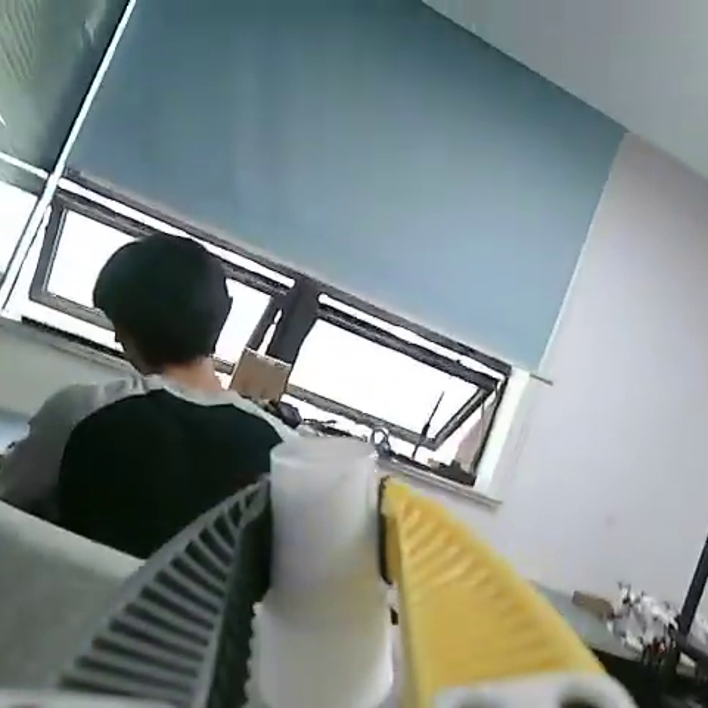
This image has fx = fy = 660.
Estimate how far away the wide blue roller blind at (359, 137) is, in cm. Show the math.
Real size ~ 149.7 cm
Edges: (123, 39), (588, 232)
Apparent size = sqrt((588 - 123)**2 + (232 - 39)**2) = 503 px
Distance from the camera = focal length * real size / apparent size = 660 * 149.7 / 503 = 196.4 cm
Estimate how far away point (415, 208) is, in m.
2.000
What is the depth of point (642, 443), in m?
2.306
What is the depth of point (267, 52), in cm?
185.4
